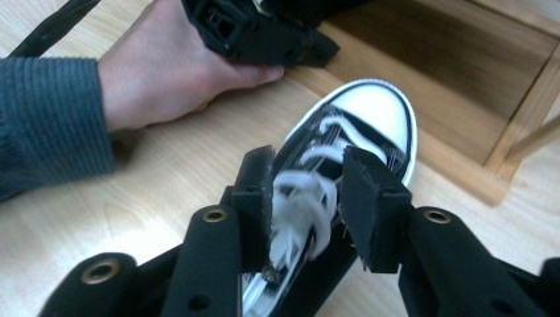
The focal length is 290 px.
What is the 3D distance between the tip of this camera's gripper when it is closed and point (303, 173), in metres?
0.047

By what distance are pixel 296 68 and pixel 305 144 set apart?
0.398 ft

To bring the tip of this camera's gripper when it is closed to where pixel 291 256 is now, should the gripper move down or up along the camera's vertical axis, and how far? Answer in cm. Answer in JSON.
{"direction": "down", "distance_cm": 4.0}

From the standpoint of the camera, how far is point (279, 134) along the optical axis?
243 mm

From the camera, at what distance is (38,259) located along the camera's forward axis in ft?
0.655

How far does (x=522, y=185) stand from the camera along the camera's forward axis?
0.220 meters

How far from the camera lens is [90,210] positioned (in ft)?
0.705

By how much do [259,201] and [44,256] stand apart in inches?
8.30

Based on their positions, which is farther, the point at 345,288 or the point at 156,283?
the point at 345,288

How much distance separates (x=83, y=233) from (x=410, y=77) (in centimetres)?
29.9

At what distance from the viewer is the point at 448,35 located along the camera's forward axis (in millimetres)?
289

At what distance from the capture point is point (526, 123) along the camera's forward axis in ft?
0.773

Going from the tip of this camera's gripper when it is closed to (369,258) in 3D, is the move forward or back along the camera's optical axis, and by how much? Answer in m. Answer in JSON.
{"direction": "back", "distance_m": 0.032}

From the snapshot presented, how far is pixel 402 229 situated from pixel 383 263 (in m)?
0.012

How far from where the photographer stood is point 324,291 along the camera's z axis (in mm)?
145

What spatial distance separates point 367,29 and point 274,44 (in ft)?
0.495

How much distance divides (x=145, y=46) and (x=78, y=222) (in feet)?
0.453

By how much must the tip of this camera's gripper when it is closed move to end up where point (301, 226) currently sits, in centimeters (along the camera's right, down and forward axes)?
(0.2, 2.5, 2.2)

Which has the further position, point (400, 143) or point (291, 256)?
point (400, 143)

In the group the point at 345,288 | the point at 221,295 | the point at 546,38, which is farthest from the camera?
the point at 546,38

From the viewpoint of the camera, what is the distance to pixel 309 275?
14.1 cm

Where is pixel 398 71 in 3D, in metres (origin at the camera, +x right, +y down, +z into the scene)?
(0.111, -0.081, 0.268)

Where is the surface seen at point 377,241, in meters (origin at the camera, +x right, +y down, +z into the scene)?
(0.027, 0.023, 0.078)

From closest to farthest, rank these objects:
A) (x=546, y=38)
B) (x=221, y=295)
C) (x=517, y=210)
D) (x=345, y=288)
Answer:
(x=221, y=295)
(x=345, y=288)
(x=517, y=210)
(x=546, y=38)

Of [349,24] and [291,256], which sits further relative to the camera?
[349,24]

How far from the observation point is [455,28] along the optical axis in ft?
0.962

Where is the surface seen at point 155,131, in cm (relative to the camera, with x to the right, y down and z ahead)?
(-10.7, -2.3, 24.6)
